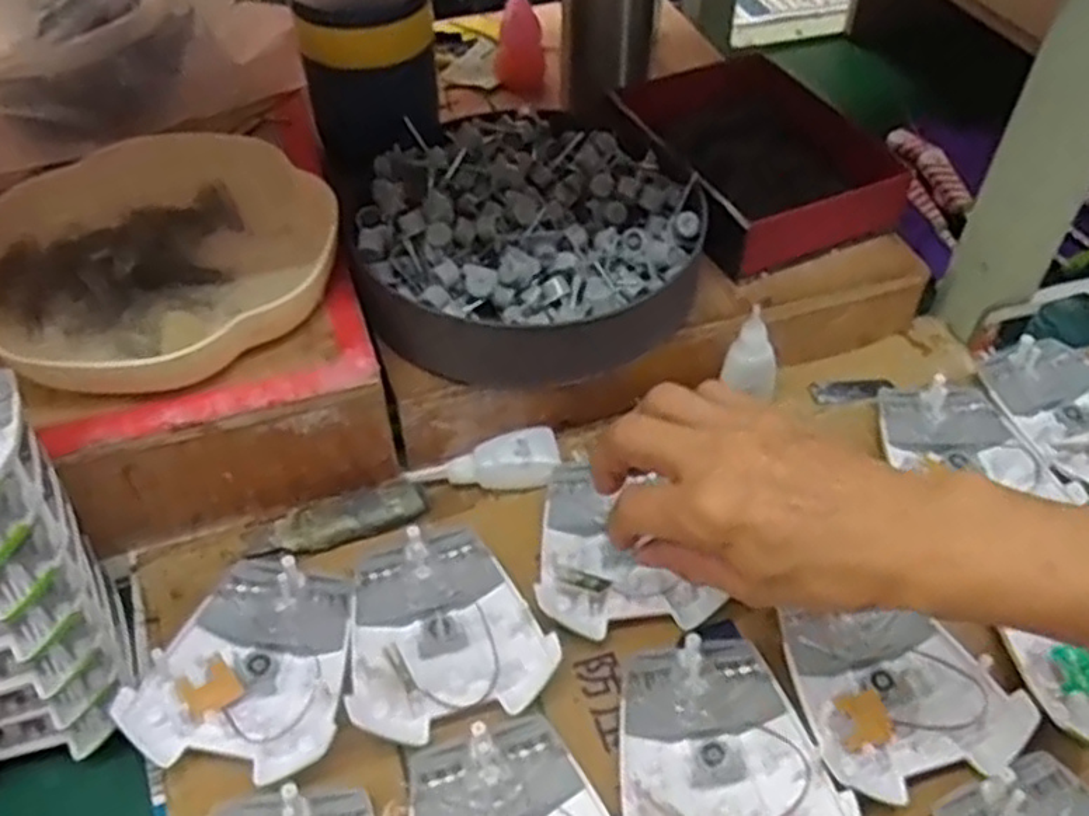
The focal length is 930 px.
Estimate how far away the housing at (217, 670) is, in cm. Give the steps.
Edge pixels: (112, 702), (340, 700)
Physical size ≈ 11.3 cm
Size in pixels = √((340 − 112)² + (702 − 700)²) = 228 px
Depth = focal length × physical size / size in pixels = 930 × 11.3 / 228 = 46.1 cm
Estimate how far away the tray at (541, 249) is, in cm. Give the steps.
Edge pixels: (344, 233), (707, 233)
Physical size ≈ 22.7 cm
Size in pixels = 707 − 344 = 363 px
Depth = focal length × physical size / size in pixels = 930 × 22.7 / 363 = 58.2 cm
